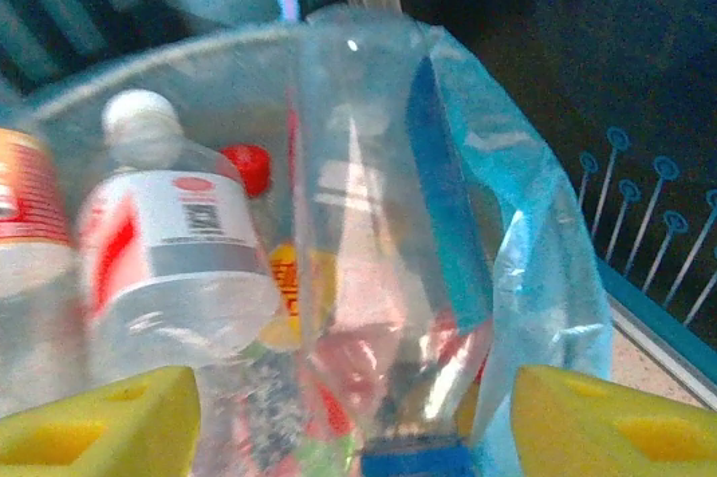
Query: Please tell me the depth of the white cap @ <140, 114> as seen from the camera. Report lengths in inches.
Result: Roughly 9.1 inches.
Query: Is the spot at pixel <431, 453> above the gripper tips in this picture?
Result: No.
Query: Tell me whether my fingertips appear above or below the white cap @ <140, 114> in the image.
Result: In the image, the fingertips are below the white cap @ <140, 114>.
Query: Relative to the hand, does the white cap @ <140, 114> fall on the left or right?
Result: The answer is left.
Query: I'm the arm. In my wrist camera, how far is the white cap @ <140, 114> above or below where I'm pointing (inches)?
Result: I'd say 0.1 inches up.
